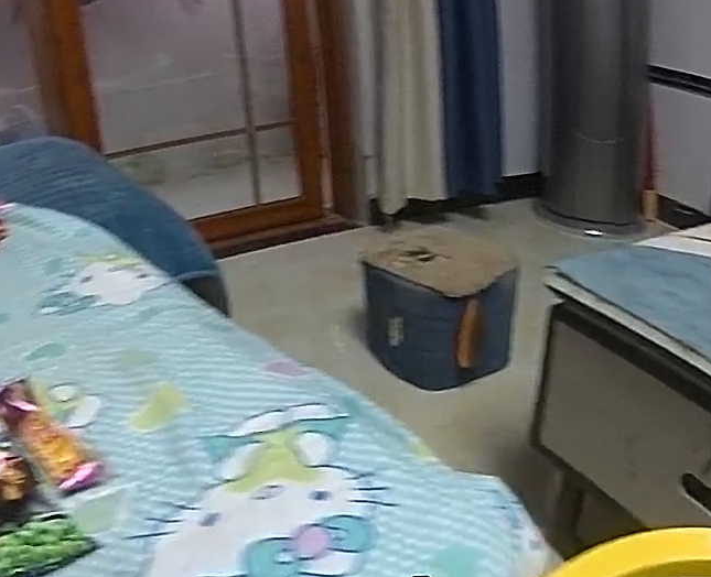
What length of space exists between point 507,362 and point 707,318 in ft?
2.459

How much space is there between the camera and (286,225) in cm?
232.6

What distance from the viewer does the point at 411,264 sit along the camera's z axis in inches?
54.11

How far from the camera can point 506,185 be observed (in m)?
2.527

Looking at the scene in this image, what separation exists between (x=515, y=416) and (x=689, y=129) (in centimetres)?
155.2

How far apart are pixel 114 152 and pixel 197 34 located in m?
0.460

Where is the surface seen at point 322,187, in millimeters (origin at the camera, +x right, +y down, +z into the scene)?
(-108, -354, 2363)

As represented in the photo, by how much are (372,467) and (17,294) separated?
0.342 metres

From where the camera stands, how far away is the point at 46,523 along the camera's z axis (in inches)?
9.19

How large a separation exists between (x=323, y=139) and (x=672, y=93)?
4.262 ft

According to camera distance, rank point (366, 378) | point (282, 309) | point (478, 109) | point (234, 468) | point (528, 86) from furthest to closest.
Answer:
point (528, 86)
point (478, 109)
point (282, 309)
point (366, 378)
point (234, 468)

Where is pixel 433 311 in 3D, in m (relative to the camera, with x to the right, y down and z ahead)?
(0.153, 0.041, 1.320)

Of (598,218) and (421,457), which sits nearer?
(421,457)

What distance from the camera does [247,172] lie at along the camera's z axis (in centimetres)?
224.8

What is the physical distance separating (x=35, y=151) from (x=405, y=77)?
1.131 metres

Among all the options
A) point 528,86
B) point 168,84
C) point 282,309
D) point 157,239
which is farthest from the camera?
point 528,86

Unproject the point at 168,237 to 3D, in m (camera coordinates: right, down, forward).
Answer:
(-0.289, -0.085, 1.033)

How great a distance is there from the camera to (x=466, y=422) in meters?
1.289

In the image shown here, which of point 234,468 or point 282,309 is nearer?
point 234,468

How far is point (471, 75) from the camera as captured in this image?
212.2 centimetres

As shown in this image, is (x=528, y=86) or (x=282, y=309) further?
(x=528, y=86)

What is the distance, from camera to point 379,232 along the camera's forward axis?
2.268 metres

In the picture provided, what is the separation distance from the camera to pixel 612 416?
0.814m
